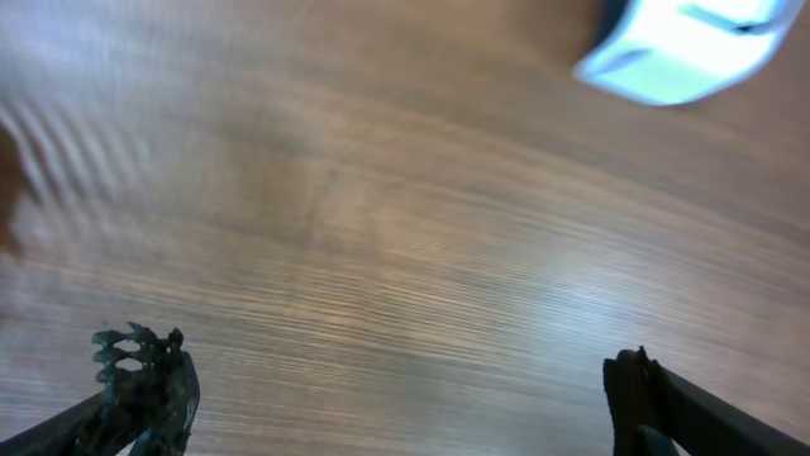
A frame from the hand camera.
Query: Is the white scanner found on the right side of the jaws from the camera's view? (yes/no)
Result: yes
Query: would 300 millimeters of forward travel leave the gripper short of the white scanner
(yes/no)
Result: no
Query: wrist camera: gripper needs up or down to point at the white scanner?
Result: up
